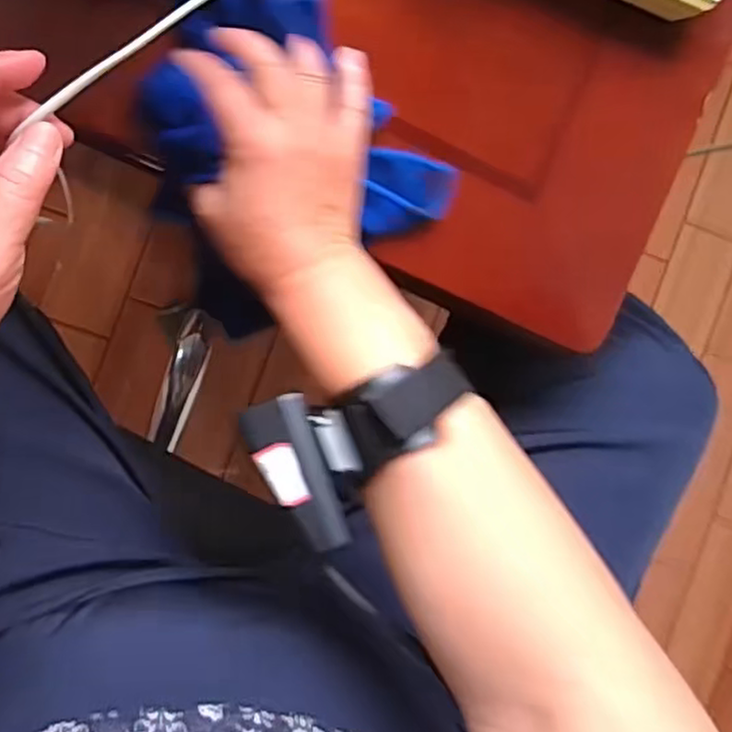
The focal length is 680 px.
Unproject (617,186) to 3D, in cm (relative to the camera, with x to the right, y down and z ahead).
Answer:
(15.4, -12.0, 44.7)

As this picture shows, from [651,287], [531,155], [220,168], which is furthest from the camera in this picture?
[651,287]

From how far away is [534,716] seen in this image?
29.1 centimetres

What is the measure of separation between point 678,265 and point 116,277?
2.643 ft

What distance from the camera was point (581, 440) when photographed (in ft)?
2.010

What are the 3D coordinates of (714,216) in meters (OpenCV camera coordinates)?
(0.494, -0.240, 1.072)

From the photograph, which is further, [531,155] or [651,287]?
[651,287]

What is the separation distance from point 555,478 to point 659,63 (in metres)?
0.334

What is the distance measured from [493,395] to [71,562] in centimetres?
36.4

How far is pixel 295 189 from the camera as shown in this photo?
1.112 feet

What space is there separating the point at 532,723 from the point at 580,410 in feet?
1.149

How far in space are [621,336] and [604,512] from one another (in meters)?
0.136

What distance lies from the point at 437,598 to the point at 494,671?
0.096ft

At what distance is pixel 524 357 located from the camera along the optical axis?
0.621 meters

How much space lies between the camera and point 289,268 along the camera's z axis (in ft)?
1.099

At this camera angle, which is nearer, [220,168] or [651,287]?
[220,168]

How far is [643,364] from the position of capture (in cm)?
58.8

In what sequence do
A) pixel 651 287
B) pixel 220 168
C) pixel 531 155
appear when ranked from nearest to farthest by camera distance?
pixel 220 168
pixel 531 155
pixel 651 287

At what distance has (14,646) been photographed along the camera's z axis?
1.197ft

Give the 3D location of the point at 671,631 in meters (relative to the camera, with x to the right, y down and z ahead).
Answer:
(0.437, 0.360, 1.270)

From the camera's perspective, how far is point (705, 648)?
1.274 meters

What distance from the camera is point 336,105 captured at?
14.11 inches
